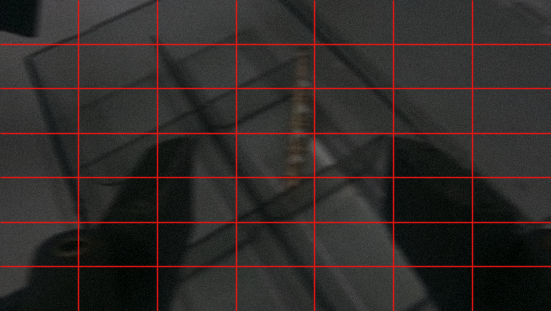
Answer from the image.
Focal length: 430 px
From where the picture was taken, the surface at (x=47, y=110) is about 17.4cm away.
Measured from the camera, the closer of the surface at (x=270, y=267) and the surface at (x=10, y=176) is the surface at (x=270, y=267).
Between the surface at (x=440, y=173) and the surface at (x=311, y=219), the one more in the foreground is the surface at (x=440, y=173).
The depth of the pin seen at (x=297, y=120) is 20.2cm.
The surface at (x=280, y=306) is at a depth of 16.9cm.
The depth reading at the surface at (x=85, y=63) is 21.1cm.
